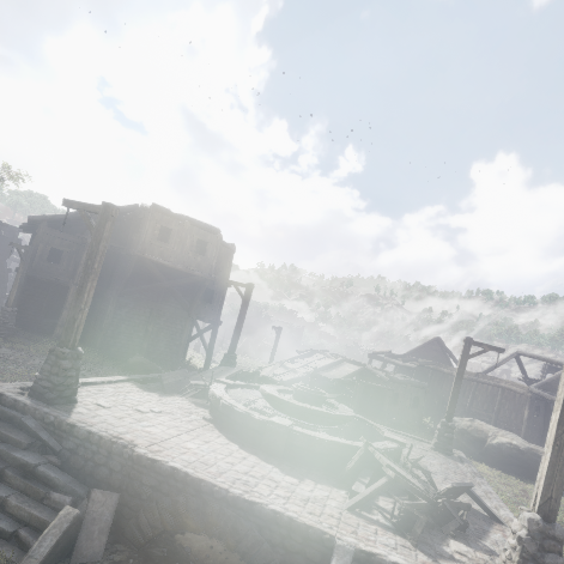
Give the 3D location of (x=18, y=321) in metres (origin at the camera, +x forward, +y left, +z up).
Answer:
(24.62, 17.15, -2.70)

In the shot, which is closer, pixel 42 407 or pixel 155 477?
pixel 155 477

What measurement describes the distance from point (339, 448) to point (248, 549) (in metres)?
3.66

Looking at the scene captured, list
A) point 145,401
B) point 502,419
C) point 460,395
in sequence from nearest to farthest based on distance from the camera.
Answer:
point 145,401
point 502,419
point 460,395

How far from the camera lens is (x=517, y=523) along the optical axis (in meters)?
6.09

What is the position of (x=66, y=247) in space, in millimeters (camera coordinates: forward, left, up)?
(24260, 13603, 2045)

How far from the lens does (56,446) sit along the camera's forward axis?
24.0 feet

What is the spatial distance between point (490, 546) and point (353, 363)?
24364mm

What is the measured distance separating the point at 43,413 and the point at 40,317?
68.9 feet

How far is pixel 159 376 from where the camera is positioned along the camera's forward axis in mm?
12316

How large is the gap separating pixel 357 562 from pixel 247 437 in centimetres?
446

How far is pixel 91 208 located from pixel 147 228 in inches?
528

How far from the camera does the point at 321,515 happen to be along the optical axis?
6587 millimetres

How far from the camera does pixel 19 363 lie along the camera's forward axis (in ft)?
56.1

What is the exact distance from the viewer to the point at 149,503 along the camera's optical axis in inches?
262

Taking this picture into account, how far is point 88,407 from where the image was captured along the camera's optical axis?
886 cm

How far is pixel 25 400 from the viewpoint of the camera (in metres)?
7.93

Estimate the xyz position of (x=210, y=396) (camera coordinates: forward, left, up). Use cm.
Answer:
(1112, 214, -347)

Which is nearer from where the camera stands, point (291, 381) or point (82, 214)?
point (82, 214)

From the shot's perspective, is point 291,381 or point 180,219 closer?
point 180,219

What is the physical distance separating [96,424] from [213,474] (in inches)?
114

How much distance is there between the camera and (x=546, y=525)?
5.72 meters

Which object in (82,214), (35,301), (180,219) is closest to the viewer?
(82,214)
